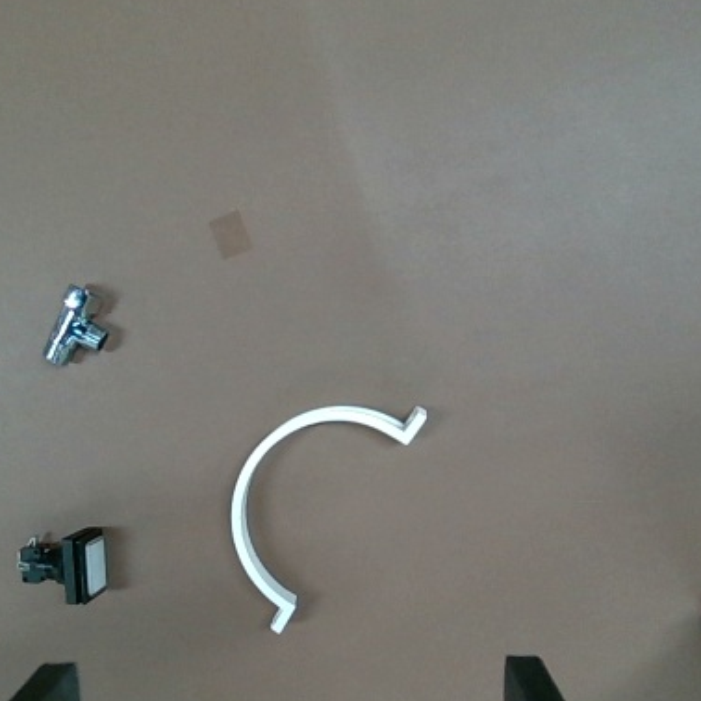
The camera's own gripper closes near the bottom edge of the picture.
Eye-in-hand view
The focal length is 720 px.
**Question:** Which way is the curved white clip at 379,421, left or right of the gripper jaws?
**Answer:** Right for the curved white clip at 379,421.

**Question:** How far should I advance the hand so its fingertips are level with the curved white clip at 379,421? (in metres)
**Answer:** 0.362 m along the approach axis.

